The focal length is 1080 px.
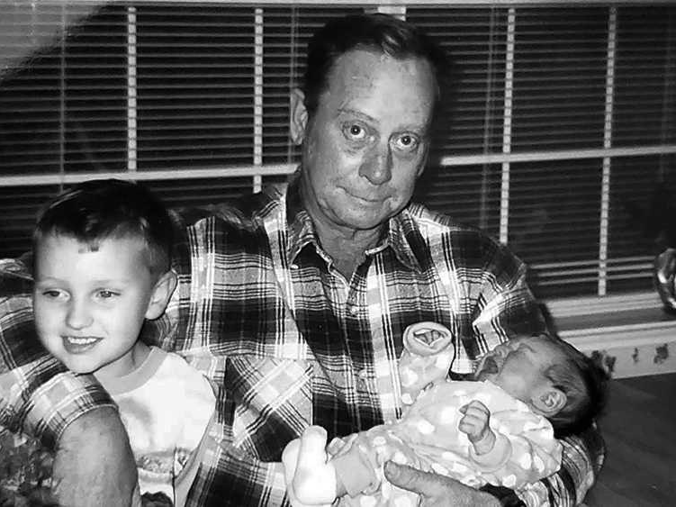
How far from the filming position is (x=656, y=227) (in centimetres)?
226

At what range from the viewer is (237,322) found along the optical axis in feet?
3.63

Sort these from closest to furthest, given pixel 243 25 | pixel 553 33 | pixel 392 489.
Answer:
pixel 392 489 → pixel 243 25 → pixel 553 33

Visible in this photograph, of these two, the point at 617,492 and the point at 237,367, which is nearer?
the point at 237,367

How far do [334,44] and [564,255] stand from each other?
1.16 m

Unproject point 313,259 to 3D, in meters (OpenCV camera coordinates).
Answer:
(-0.03, 0.01, 1.17)

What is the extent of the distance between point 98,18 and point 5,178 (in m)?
0.28

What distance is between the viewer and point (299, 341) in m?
1.13

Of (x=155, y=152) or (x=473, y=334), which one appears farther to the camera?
(x=155, y=152)

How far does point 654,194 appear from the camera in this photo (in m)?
2.26

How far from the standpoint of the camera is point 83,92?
1443 mm

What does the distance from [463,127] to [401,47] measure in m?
0.93

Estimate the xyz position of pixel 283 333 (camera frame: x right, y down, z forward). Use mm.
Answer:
(-57, 83, 1123)

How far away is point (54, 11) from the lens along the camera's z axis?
126 cm

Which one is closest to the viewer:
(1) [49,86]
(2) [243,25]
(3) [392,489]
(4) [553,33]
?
(3) [392,489]

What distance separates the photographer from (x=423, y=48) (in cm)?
111

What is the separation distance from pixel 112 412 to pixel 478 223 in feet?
4.14

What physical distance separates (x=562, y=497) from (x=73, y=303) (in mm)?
550

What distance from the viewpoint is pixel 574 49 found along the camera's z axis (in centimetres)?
213

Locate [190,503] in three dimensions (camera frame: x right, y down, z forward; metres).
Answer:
(-0.15, 0.25, 1.07)

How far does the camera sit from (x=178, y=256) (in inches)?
42.7

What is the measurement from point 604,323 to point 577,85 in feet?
1.58

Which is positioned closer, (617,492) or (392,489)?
(392,489)
